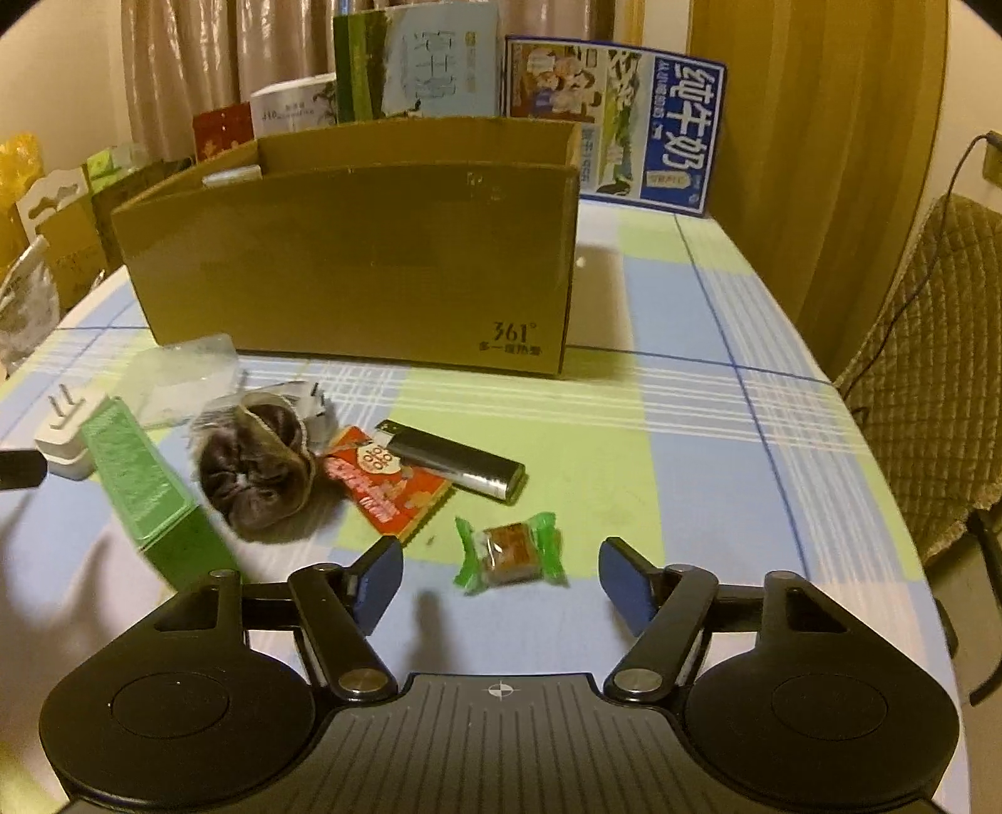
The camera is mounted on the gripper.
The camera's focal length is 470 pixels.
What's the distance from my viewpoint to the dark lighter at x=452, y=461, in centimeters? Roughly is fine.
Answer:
roughly 23 cm
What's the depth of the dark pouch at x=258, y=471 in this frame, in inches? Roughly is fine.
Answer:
roughly 7 in
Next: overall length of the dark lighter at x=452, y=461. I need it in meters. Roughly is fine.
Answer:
roughly 0.08 m
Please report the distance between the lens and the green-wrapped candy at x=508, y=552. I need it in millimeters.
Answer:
roughly 184 mm
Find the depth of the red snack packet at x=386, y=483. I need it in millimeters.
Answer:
roughly 211 mm
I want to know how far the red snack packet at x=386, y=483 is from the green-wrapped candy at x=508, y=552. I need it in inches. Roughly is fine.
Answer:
roughly 3 in
